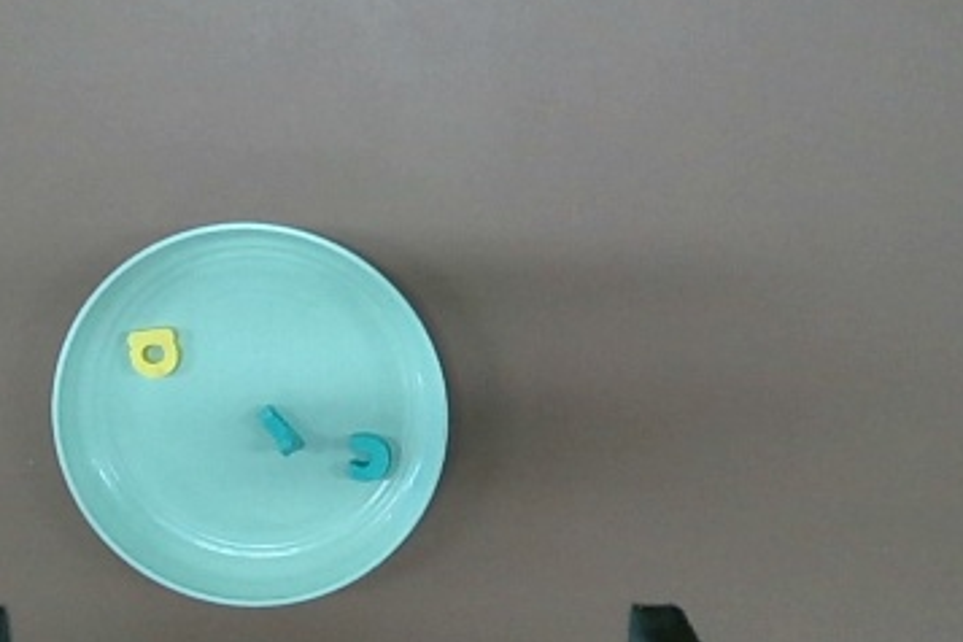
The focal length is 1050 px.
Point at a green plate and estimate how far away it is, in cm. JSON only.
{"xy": [281, 316], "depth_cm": 53.2}
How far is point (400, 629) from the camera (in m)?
0.561
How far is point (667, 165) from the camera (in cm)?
52.5
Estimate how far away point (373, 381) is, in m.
0.535
